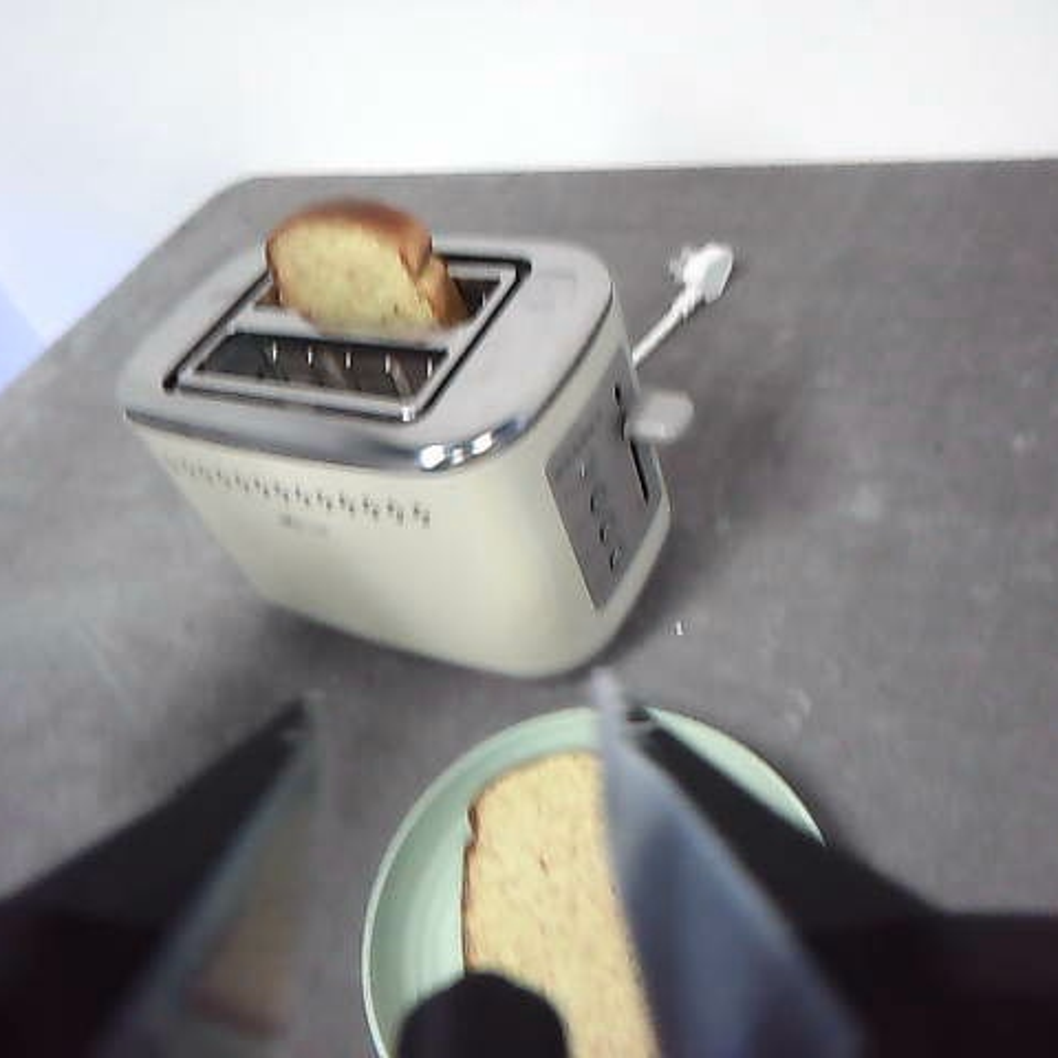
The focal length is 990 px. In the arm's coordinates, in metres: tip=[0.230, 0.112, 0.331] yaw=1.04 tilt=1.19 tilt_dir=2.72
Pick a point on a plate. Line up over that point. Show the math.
Plate: at (408, 884)
Where the gripper would land: below the image
Error right in the image ≈ -0.115 m
Error up in the image ≈ 0.153 m
Image right, in the arm's axes = (cos(yaw), sin(yaw)) = (cos(1.04), sin(1.04)) = (0.506, 0.862)
Image up, in the arm's axes = (-sin(yaw), cos(yaw)) = (-0.862, 0.506)
Move = error right × image right + error up × image up = -0.115 × (0.506, 0.862) + 0.153 × (-0.862, 0.506) = (-0.190, -0.022) m
Target = tip + move = (0.230, 0.112) + (-0.190, -0.022) = (0.040, 0.090) m
Distance to move = √((-0.190)² + (-0.022)²) = 0.191 m
Lined up to begin with (within 0.02 m)? 0.191 ≥ 0.02, so no
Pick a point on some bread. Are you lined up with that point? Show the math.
Bread: at (549, 904)
Where the gripper would land: below the image
Error right in the image ≈ -0.044 m
Error up in the image ≈ 0.127 m
Image right, in the arm's axes = (cos(yaw), sin(yaw)) = (cos(1.04), sin(1.04)) = (0.506, 0.862)
Image up, in the arm's axes = (-sin(yaw), cos(yaw)) = (-0.862, 0.506)
Move = error right × image right + error up × image up = -0.044 × (0.506, 0.862) + 0.127 × (-0.862, 0.506) = (-0.132, 0.026) m
Target = tip + move = (0.230, 0.112) + (-0.132, 0.026) = (0.098, 0.138) m
Distance to move = √((-0.132)² + 0.026²) = 0.135 m
Lined up (within 0.02 m)? 0.135 ≥ 0.02, so no
